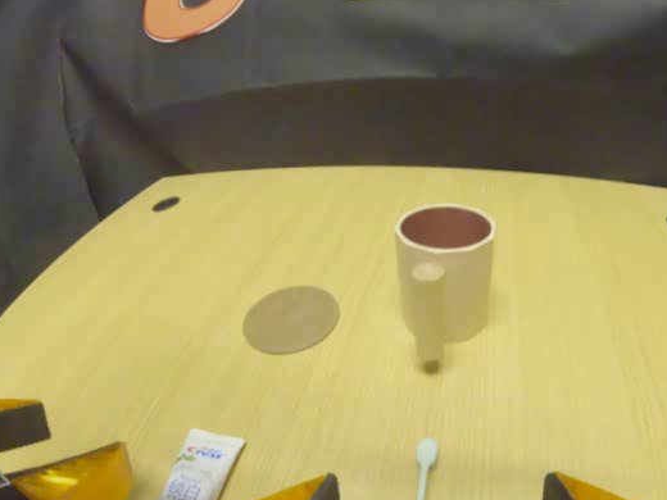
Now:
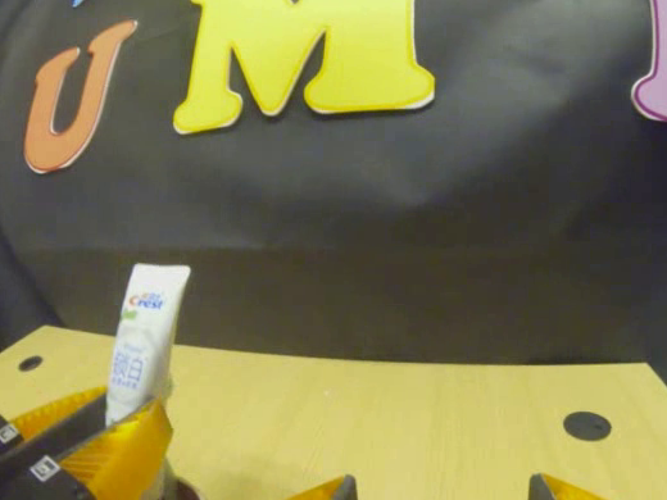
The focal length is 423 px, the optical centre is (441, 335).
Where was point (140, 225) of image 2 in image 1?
[303, 65]
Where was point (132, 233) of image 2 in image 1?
[294, 73]
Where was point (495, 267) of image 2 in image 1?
[617, 108]
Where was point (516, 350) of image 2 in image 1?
[626, 171]
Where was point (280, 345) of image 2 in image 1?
[439, 158]
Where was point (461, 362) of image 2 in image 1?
[585, 176]
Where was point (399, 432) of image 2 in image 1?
[561, 211]
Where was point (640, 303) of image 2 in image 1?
out of view
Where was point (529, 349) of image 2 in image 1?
[635, 171]
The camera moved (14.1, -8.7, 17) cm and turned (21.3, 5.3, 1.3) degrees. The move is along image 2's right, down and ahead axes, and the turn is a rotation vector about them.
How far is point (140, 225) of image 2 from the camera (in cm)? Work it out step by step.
In image 1: (303, 65)
Lens distortion: too large to triangulate
Estimated depth ≈ 45.5 cm
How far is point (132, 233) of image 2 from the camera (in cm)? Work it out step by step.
In image 1: (294, 73)
Lens distortion: too large to triangulate
Estimated depth ≈ 46.1 cm
